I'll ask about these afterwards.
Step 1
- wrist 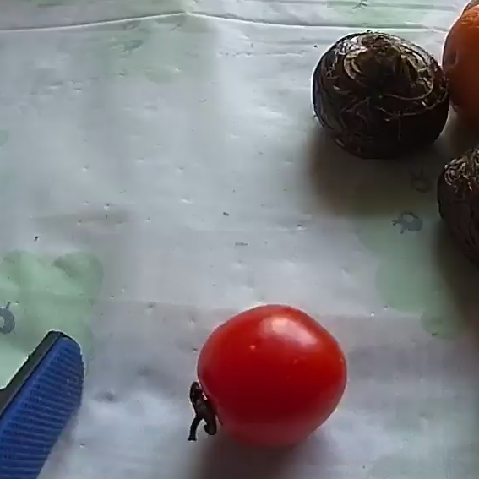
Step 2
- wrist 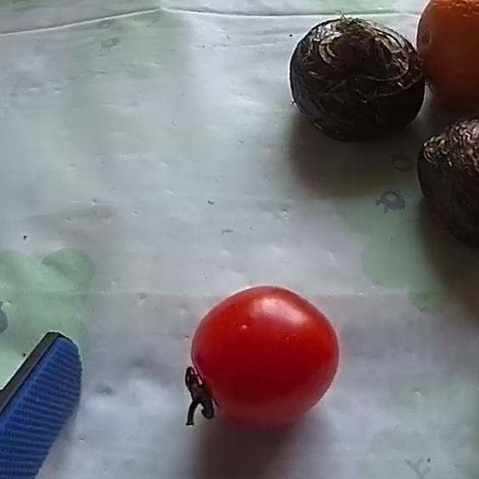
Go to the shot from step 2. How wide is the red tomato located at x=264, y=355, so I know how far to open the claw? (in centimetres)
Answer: Approximately 2.9 centimeters.
